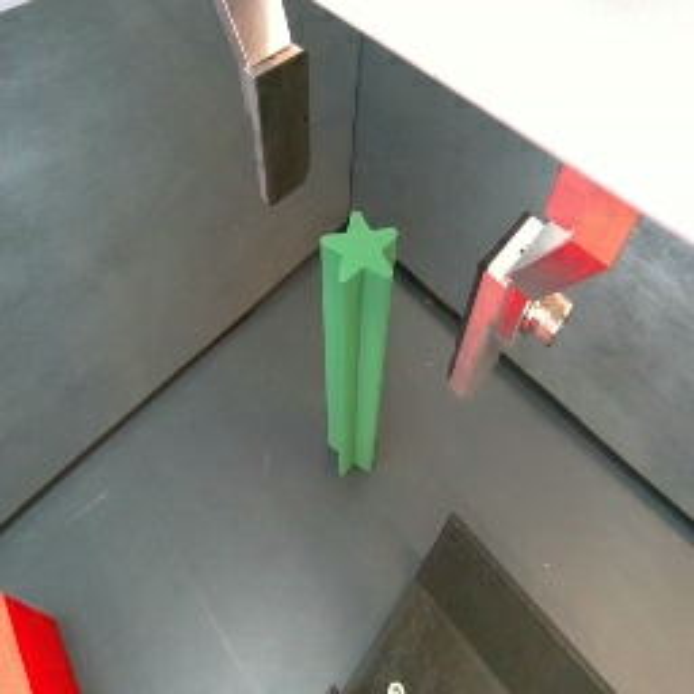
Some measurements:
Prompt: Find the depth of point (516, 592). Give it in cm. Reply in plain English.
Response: From the lens, point (516, 592) is about 23.1 centimetres away.

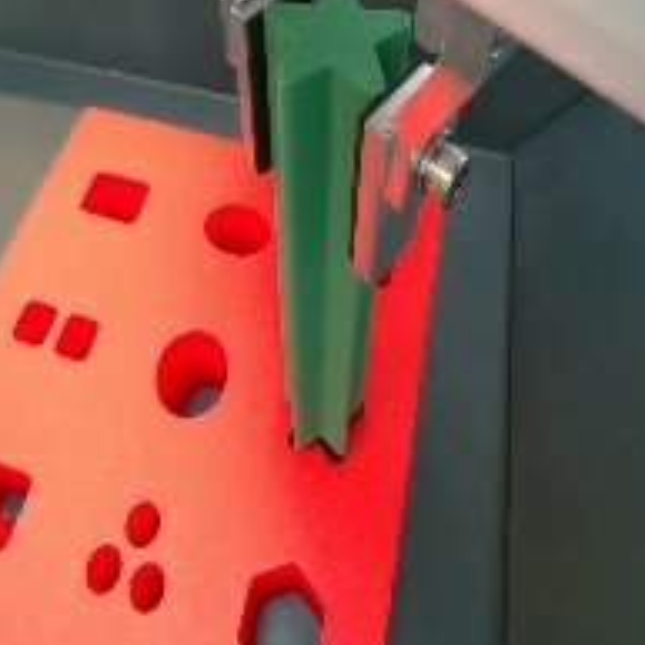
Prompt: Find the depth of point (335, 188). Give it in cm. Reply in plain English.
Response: From the lens, point (335, 188) is about 13.8 centimetres away.

